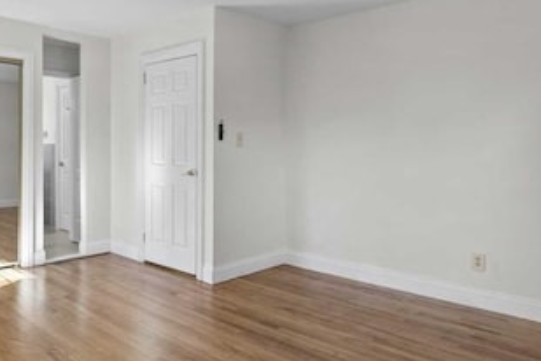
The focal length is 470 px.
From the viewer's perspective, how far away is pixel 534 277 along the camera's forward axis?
3.83 m

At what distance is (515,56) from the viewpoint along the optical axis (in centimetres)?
378

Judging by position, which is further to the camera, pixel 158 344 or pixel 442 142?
pixel 442 142

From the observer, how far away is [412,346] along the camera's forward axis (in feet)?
10.8

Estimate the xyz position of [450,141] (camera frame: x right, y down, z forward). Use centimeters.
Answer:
(144, -35, 413)

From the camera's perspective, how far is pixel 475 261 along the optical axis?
4077 mm

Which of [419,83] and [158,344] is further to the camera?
[419,83]

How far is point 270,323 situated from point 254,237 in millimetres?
1368

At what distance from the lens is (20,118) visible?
4330 mm

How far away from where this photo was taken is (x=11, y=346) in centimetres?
280

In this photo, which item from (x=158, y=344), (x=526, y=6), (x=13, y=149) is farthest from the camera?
(x=13, y=149)

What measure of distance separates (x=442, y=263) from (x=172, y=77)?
2942 millimetres

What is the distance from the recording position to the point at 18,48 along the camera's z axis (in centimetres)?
425

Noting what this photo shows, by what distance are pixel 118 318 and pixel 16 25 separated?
3058mm

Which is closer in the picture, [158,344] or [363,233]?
[158,344]

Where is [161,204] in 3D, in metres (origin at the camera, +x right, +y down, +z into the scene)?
(-1.15, 0.23, 4.72)

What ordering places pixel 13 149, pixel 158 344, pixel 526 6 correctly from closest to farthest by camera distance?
pixel 158 344 < pixel 526 6 < pixel 13 149

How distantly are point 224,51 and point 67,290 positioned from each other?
2567 mm

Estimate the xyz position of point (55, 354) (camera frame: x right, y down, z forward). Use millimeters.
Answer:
(-1313, 1046, 2745)

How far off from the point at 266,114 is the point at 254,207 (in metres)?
0.96

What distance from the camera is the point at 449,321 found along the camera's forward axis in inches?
148

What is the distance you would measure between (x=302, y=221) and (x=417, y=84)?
1775 millimetres

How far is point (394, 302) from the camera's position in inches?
162
